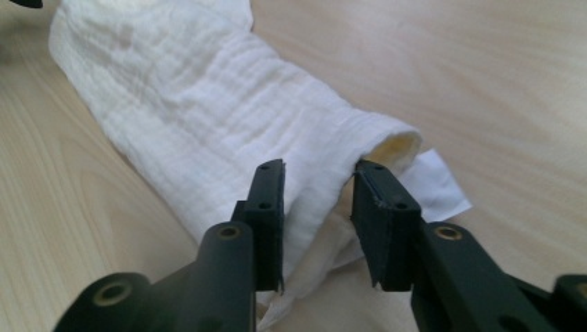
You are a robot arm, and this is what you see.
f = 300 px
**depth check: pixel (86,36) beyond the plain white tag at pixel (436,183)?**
Yes

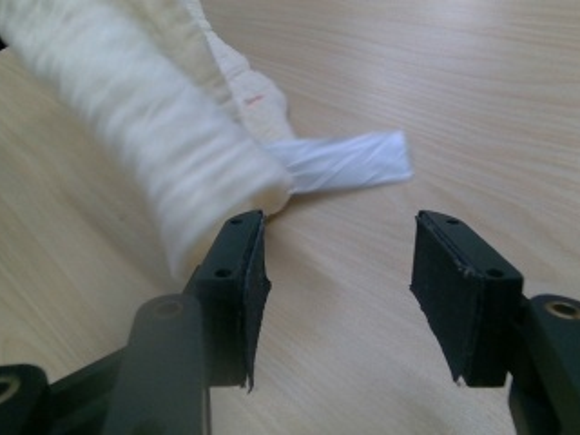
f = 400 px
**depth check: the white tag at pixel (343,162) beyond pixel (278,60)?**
No

